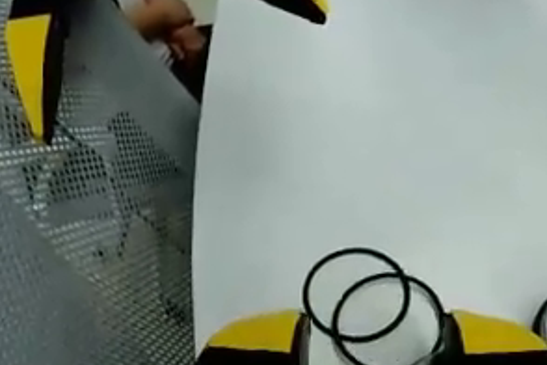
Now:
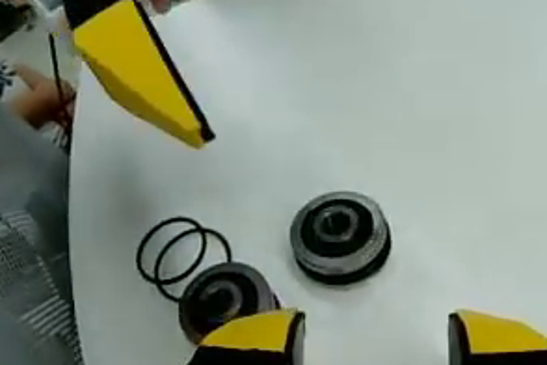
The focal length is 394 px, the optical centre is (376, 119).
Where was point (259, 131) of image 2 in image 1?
[473, 159]
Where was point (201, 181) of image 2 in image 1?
[401, 209]
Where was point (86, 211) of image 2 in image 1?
[223, 199]
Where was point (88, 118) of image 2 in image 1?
[229, 66]
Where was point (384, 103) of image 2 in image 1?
out of view
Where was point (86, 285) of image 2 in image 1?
[217, 311]
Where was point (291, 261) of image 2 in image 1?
hidden
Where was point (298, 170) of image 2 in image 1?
[527, 228]
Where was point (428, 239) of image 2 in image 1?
out of view
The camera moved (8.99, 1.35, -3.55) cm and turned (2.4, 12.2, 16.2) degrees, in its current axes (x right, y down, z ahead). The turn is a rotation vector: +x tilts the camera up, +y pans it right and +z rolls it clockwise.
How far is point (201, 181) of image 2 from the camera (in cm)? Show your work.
Match in image 1: (401, 209)
Lens distortion: too large to triangulate
Estimated depth: about 21.6 cm
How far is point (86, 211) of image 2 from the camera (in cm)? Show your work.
Match in image 1: (223, 199)
Lens distortion: too large to triangulate
Estimated depth: about 20.1 cm
